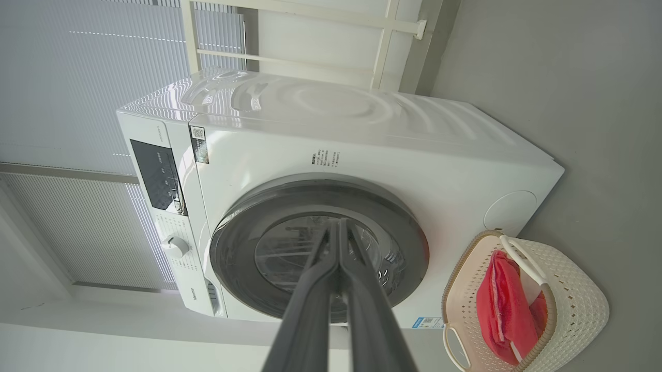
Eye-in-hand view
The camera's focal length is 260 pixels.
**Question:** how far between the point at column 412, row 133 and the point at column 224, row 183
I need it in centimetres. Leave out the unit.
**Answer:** 36.9

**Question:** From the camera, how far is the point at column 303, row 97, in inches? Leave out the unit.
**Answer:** 24.2

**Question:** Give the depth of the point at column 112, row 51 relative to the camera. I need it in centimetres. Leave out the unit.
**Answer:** 120.6

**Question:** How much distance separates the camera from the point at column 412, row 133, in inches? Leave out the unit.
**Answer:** 19.0

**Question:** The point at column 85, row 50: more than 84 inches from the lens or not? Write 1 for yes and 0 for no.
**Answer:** 0

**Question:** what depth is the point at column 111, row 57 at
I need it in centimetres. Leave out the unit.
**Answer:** 121.6

